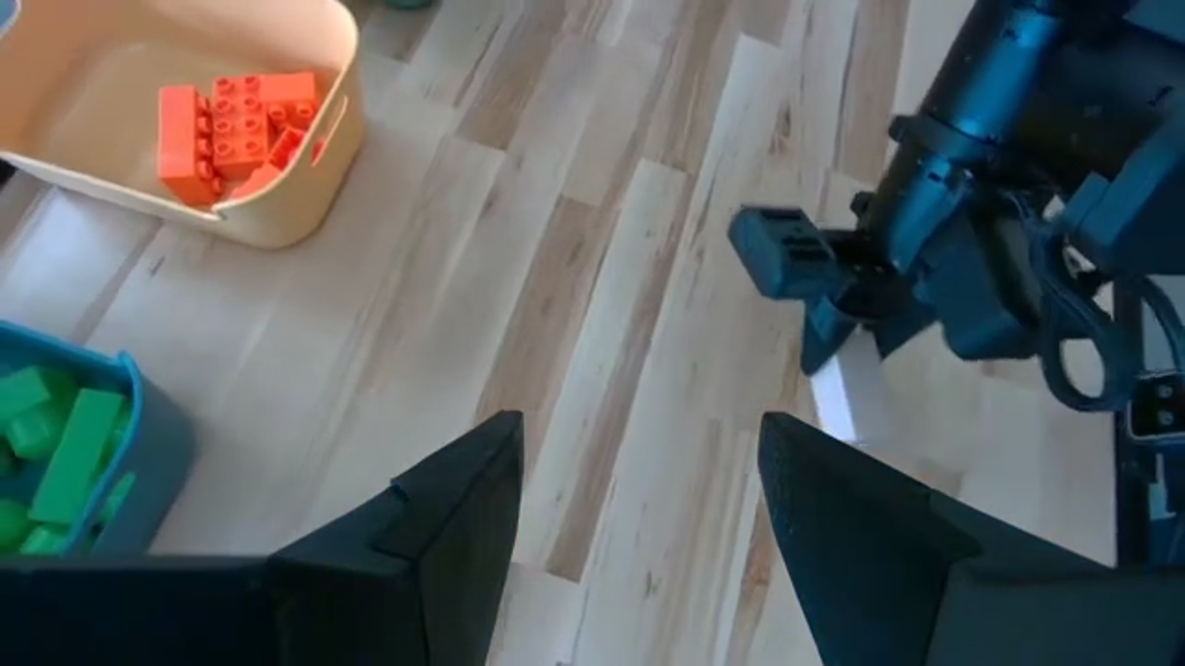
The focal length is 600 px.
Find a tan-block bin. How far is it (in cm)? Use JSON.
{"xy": [93, 52], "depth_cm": 38.6}
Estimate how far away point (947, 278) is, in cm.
26.0
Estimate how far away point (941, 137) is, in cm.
25.2
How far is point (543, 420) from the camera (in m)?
0.357
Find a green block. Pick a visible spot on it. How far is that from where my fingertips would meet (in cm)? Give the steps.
Where the fingertips would meet: at (652, 443), depth ≈ 11.0 cm
Green block: at (63, 491), depth ≈ 28.4 cm
Ahead = object depth − fingertip depth = 28.4 − 11.0 = 17.4 cm
Right of the fingertips ≈ -26.6 cm
Down from the fingertips ≈ 5.4 cm
Distance = √(ahead² + right² + down²) = √(17.4² + (-26.6)² + 5.4²) = 32.2 cm
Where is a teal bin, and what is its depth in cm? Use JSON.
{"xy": [154, 454], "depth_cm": 28.3}
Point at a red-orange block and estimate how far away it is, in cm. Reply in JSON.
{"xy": [187, 174], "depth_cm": 34.4}
